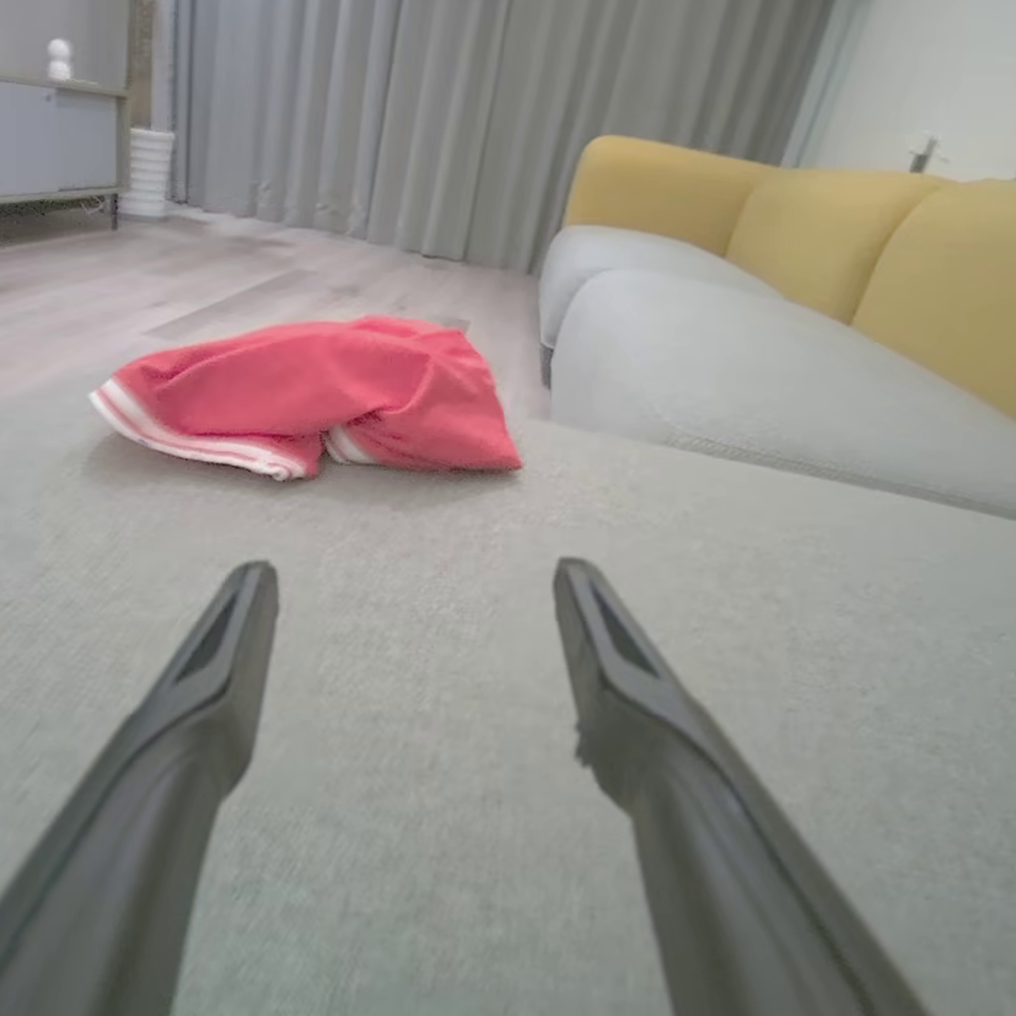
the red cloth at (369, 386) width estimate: 7.2 cm
